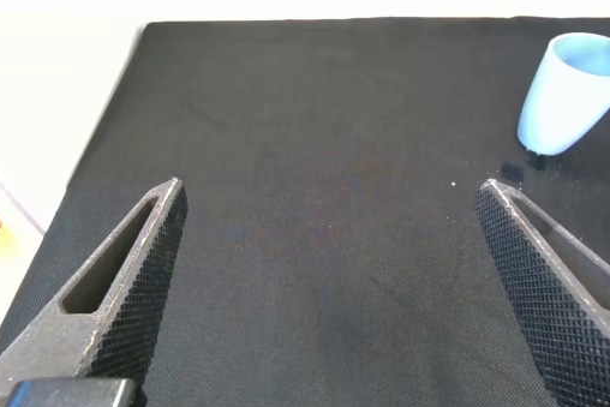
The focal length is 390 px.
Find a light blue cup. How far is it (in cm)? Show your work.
Location: (575, 89)
Opposite edges: (540, 64), (600, 116)
Size in the image = √((600 - 540)² + (116 - 64)²) = 79 px
True size ≈ 7.5 cm
Depth = focal length × true size / size in the image = 390 × 7.5 / 79 = 37.0 cm
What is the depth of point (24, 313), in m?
0.314
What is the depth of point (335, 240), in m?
0.352
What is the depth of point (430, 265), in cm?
33.3
